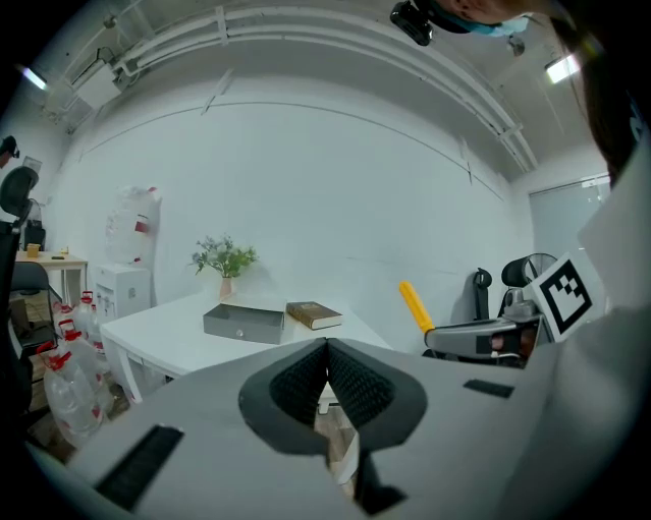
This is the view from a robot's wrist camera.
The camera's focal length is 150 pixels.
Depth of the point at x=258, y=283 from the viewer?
about 81.5 centimetres
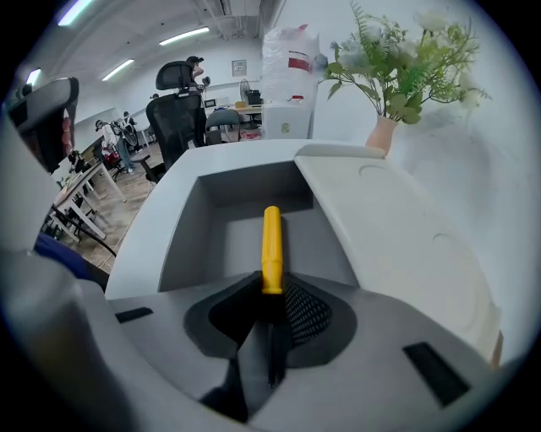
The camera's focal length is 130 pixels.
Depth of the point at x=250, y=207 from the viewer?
about 16.7 centimetres
